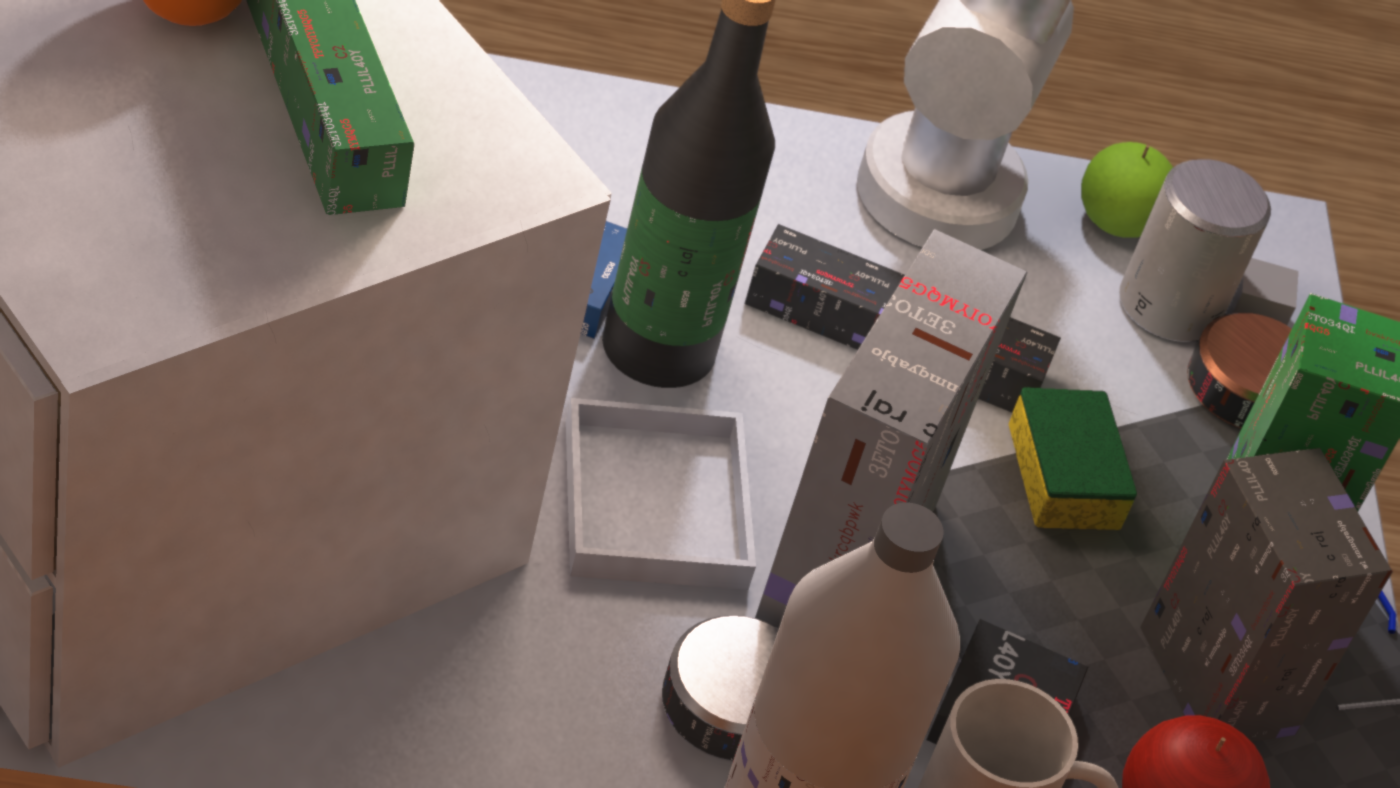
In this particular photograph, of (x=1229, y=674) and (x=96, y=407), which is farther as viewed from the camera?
(x=1229, y=674)

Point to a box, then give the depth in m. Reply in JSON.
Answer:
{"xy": [1265, 593], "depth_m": 1.527}

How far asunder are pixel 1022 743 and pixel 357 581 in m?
0.383

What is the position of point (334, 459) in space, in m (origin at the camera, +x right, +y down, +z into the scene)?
(-0.191, 0.034, 1.409)

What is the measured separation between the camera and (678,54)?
3352mm

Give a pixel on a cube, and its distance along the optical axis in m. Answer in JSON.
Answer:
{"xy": [1266, 291], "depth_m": 1.850}

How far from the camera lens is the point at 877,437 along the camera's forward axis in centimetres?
145.8

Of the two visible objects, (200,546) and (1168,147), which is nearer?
(200,546)

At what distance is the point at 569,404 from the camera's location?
1.707 metres

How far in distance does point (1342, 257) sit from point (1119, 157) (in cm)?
153.1

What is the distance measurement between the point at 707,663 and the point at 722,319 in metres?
0.263

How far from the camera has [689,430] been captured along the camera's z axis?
1702 mm

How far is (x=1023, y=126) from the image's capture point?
11.105 feet

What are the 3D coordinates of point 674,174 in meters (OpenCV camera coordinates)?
(-0.015, -0.131, 1.607)

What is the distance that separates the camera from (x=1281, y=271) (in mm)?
1867

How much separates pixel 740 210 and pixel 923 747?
0.340m

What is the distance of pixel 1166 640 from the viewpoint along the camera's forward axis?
1.640 meters

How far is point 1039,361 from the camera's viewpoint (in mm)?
1760

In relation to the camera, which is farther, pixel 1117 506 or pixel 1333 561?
pixel 1117 506
